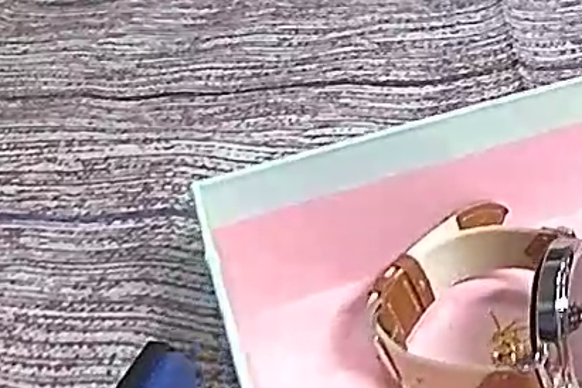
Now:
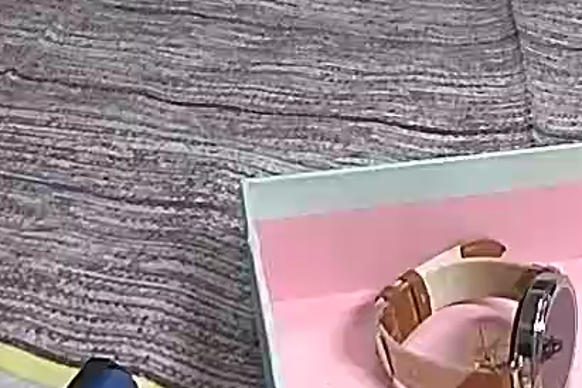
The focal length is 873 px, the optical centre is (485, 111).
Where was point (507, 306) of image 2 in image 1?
[520, 277]
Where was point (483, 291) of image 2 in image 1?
[490, 263]
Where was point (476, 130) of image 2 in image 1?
[456, 76]
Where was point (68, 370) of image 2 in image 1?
out of view
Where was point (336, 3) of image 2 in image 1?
out of view
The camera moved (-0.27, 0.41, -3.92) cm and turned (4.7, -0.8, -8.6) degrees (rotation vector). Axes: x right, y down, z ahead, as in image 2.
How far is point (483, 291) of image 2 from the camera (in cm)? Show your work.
In image 1: (490, 263)
Lens distortion: small
Corrected for the turn = (490, 263) rotated by (-4.7, 0.8, 8.6) degrees = (474, 338)
Parallax in y = 338 - 291 = 47 px
Pixels from centre = 338 - 111 = 227 px
Depth = (focal length × move down - pixels from centre × move ahead) / parallax = (873 × 0.41 - 227 × (-3.92)) / 47 = (357.93 - (-889.84)) / 47 = 1247.77 / 47 = 26.5 cm
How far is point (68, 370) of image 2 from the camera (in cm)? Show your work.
In image 1: out of view, so can't triangulate
Depth ≈ 22.5 cm
